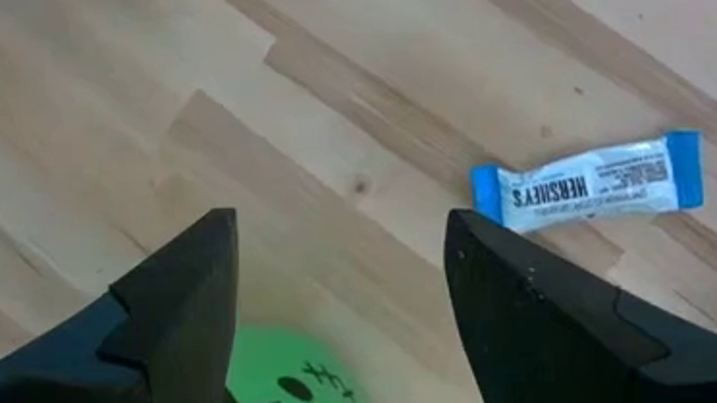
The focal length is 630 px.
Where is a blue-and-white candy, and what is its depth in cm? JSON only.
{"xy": [588, 184], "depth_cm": 26.5}
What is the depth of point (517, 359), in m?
0.081
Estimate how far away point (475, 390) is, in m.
0.302
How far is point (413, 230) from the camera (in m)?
0.298
